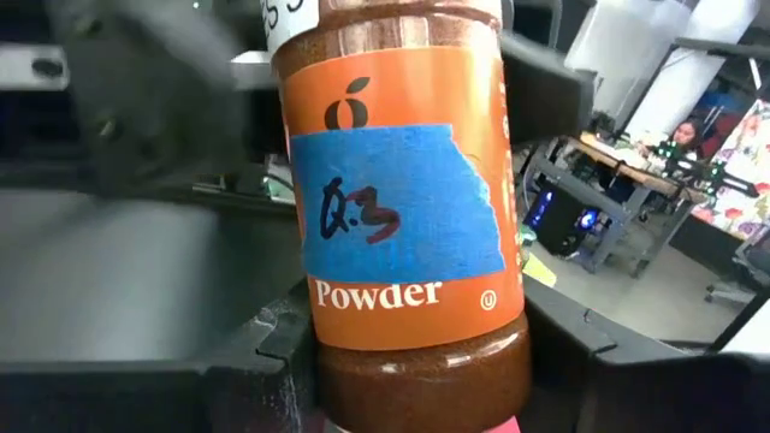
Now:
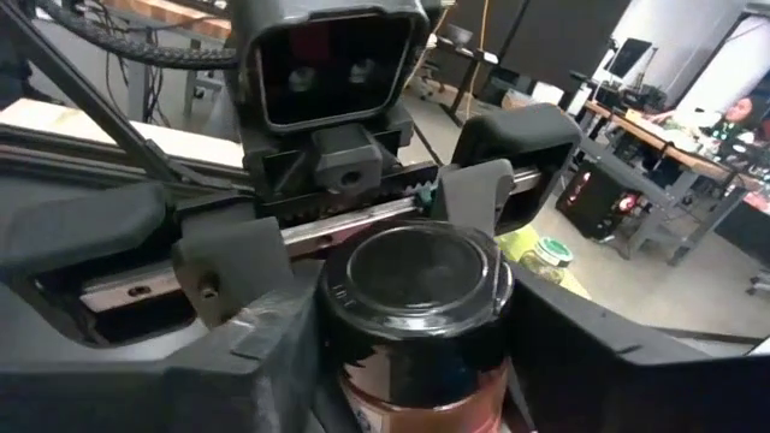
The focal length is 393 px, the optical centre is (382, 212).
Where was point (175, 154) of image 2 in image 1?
hidden
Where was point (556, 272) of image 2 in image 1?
[521, 251]
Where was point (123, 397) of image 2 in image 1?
on the gripper
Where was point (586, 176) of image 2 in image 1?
[548, 196]
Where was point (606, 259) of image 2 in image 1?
[573, 274]
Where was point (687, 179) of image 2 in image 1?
[640, 194]
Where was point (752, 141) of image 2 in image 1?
[695, 159]
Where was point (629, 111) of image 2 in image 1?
[583, 133]
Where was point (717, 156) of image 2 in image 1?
[665, 172]
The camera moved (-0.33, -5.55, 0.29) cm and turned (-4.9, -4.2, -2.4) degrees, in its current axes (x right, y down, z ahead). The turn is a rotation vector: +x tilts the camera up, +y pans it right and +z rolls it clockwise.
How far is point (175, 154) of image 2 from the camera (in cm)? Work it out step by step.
Match in image 1: hidden, so can't triangulate
Depth ≈ 53.5 cm
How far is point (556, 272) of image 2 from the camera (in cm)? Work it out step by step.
Match in image 1: (521, 251)
Lens distortion: small
Corrected for the turn = (521, 251) rotated by (4.9, 4.2, 2.4) degrees = (552, 224)
Shift in y = 224 − 272 = -48 px
Pixels from centre = 224 − 212 = 12 px
Depth = (focal length × move down − pixels from centre × move ahead) ÷ shift = (393 × (-5.55) − 12 × 0.29) ÷ (-48) = (-2181.15 − 3.48) ÷ (-48) = -2184.63 ÷ (-48) = 45.5 cm
